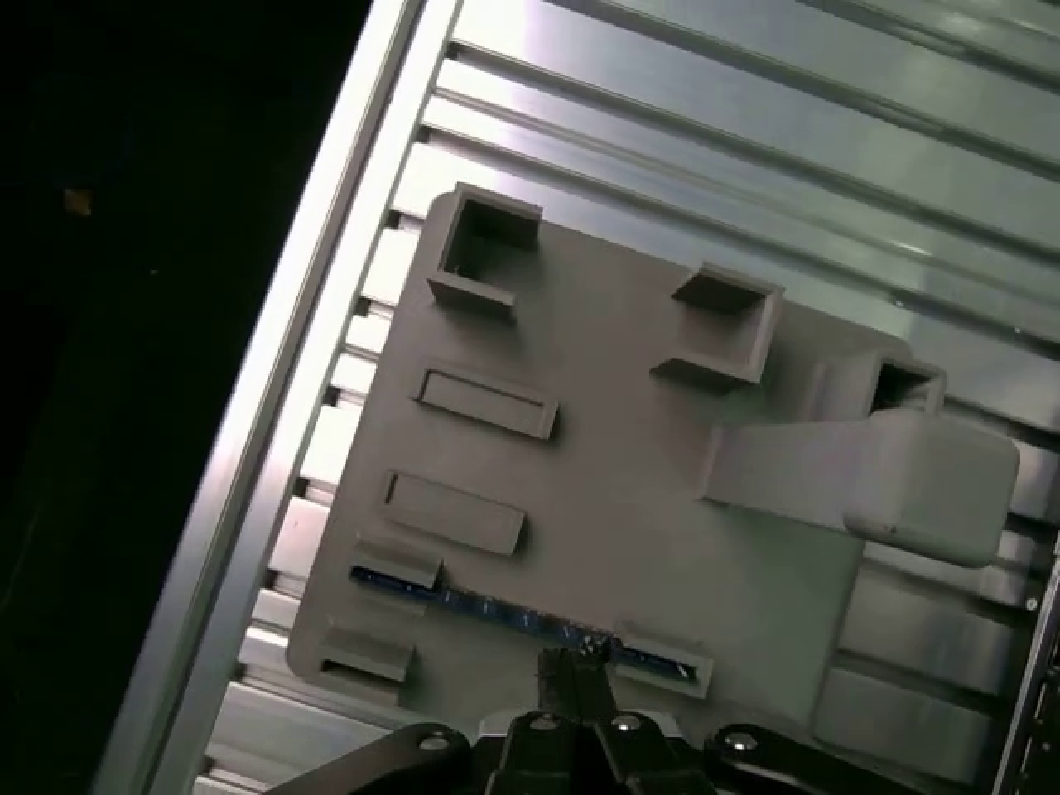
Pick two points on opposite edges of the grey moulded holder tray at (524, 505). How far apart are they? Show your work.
Physical span ≈ 21.8 cm
Opposite edges: (359, 424), (854, 581)
Apparent span = √((854 - 359)² + (581 - 424)²) = 519 px
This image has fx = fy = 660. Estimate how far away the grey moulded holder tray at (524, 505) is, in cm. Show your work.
Depth = focal length × physical span / apparent span = 660 × 21.8 / 519 = 27.7 cm
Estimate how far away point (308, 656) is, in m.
0.262
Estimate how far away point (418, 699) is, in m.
0.264
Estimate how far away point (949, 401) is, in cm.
28.9
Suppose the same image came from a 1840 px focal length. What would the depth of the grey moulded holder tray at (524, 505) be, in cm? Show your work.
Depth = focal length × physical span / apparent span = 1840 × 21.8 / 519 = 77.3 cm
